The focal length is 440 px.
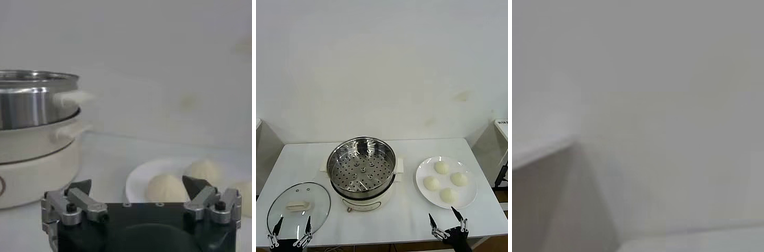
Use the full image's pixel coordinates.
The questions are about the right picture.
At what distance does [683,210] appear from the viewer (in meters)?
0.80

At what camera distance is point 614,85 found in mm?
820

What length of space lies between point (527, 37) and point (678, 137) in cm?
31.9

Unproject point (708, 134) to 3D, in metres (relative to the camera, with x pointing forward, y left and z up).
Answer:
(0.772, -0.125, -0.014)

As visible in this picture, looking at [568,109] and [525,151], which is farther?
[568,109]

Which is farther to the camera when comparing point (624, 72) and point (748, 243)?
point (624, 72)

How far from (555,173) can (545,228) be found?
115mm

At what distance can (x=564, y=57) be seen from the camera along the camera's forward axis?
0.84 meters

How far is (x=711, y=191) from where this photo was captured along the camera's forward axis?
2.565 ft

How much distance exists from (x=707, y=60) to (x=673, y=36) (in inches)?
2.81

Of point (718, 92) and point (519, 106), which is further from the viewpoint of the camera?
point (519, 106)

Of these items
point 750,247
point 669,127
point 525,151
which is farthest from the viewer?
point 669,127

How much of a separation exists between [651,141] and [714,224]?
19.0 cm

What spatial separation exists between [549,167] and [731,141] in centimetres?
34.7

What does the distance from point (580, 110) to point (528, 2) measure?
20.4cm

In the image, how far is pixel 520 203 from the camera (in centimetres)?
91.1

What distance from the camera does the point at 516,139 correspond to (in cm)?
89.1

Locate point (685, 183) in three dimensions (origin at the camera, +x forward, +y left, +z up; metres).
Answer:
(0.797, -0.085, -0.104)

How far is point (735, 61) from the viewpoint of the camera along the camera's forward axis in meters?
0.74

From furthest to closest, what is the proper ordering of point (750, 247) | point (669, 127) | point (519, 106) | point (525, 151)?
point (519, 106), point (669, 127), point (525, 151), point (750, 247)

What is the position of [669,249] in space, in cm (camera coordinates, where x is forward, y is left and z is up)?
(73.3, -5.1, -20.8)

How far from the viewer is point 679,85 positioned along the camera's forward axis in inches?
30.70

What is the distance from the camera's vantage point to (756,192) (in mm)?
754
